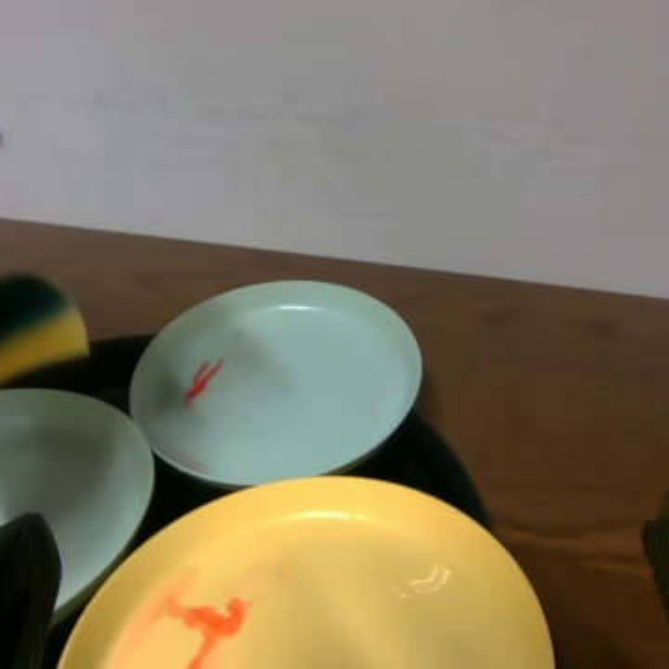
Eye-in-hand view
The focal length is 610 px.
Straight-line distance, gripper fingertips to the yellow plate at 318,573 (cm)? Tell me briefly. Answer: The yellow plate at 318,573 lies roughly 19.3 cm from the fingertips.
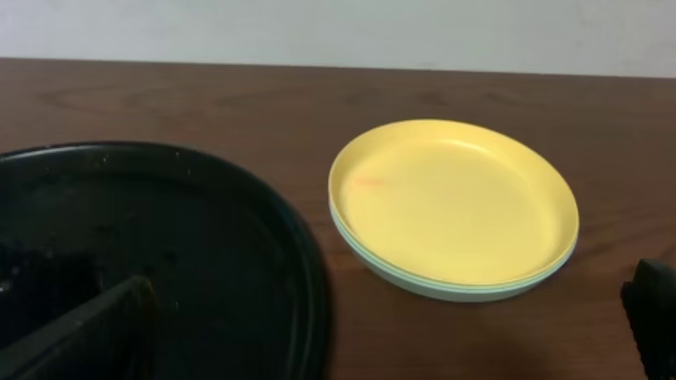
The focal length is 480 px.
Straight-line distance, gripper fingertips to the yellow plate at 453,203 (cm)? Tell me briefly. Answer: The yellow plate at 453,203 lies roughly 28.8 cm from the fingertips.
